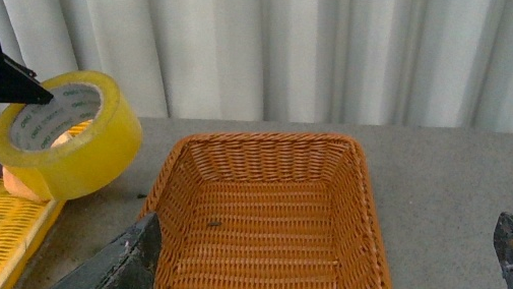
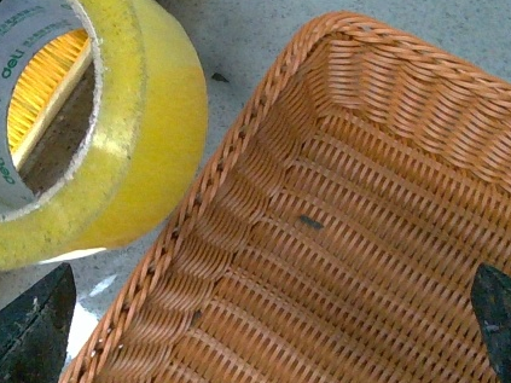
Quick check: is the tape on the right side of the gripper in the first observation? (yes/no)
no
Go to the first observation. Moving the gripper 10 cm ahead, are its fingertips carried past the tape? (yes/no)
no
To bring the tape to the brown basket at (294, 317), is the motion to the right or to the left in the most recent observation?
right
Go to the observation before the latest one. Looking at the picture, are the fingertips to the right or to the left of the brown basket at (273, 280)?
right
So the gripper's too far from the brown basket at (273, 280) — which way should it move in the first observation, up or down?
down
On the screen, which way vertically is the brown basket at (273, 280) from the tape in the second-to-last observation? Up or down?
down
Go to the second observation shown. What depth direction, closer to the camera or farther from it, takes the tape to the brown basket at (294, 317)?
farther
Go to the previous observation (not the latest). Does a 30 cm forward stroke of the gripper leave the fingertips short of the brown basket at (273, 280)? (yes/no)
no
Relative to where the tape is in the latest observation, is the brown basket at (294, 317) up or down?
down
